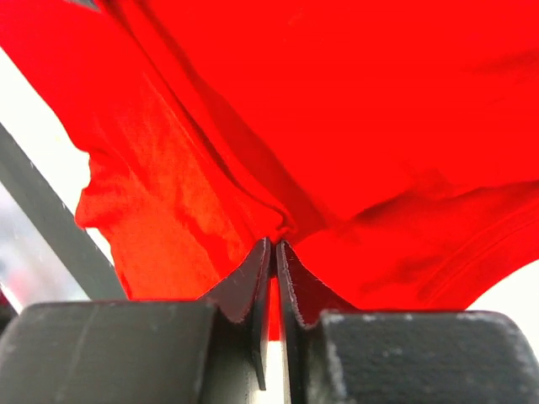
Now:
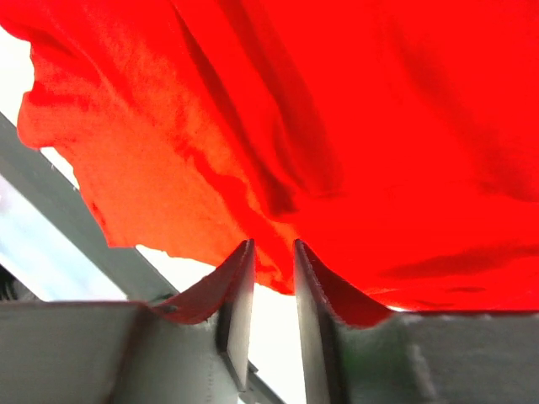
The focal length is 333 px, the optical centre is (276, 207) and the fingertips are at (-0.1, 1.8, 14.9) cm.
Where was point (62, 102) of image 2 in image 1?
[105, 192]
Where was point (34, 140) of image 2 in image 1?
[85, 222]
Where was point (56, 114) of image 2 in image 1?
[100, 201]
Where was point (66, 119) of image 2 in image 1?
[107, 206]
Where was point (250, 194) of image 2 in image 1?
[229, 247]
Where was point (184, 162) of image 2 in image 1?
[182, 227]
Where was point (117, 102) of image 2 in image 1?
[139, 188]
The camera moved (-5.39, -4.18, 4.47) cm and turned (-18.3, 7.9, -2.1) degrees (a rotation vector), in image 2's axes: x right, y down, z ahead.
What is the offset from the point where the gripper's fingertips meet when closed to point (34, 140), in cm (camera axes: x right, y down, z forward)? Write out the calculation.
Match in image 1: (85, 222)
Lens distortion: small
Corrected for the turn = (85, 222) rotated by (18.3, -7.9, 2.1) degrees = (9, 100)
Disparity in y = 100 - 140 = -40 px
Pixels from centre = 100 - 207 = -107 px
Depth = (focal length × move down - pixels from centre × move ahead) / disparity = (333 × (-4.18) - (-107) × 4.47) / (-40) = (-1391.94 - (-478.29)) / (-40) = -913.65 / (-40) = 22.8 cm
Right of the camera ≈ -16.8 cm
Down from the camera ≈ -4.7 cm
From the fingertips = (right, down, depth) - fingertips = (-16.8, -4.7, 22.8) - (-0.1, 1.8, 14.9) = (-16.7, -6.5, 7.9) cm
Between the fingers? no
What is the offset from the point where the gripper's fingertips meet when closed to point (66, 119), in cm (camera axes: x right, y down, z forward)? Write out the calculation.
Match in image 1: (107, 206)
Lens distortion: small
Corrected for the turn = (107, 206) rotated by (18.3, -7.9, 2.1) degrees = (34, 82)
Disparity in y = 82 - 119 = -37 px
Pixels from centre = 82 - 207 = -125 px
Depth = (focal length × move down - pixels from centre × move ahead) / disparity = (333 × (-4.18) - (-125) × 4.47) / (-37) = (-1391.94 - (-558.75)) / (-37) = -833.19 / (-37) = 22.5 cm
Right of the camera ≈ -14.4 cm
Down from the camera ≈ -6.0 cm
From the fingertips = (right, down, depth) - fingertips = (-14.4, -6.0, 22.5) - (-0.1, 1.8, 14.9) = (-14.3, -7.8, 7.6) cm
Between the fingers? no
